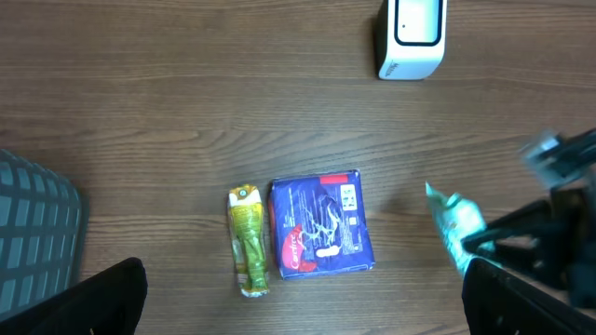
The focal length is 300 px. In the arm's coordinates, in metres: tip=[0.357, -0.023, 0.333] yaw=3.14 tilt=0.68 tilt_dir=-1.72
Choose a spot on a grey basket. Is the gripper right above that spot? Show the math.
Grey basket: at (44, 208)
Going straight down, the gripper lands at: (269, 243)
Gap right in the picture ≈ -0.239 m
Gap up in the picture ≈ 0.036 m
Picture right, in the arm's axes = (cos(yaw), sin(yaw)) = (cos(3.14), sin(3.14)) = (-1.000, 0.002)
Picture up, in the arm's axes = (-sin(yaw), cos(yaw)) = (-0.002, -1.000)
Move = gap right × picture right + gap up × picture up = -0.239 × (-1.000, 0.002) + 0.036 × (-0.002, -1.000) = (0.239, -0.036) m
New position = tip + move = (0.357, -0.023) + (0.239, -0.036) = (0.596, -0.059) m
Distance to move = √(0.239² + (-0.036)²) = 0.242 m
Lined up (within 0.02 m)? 0.242 ≥ 0.02, so no
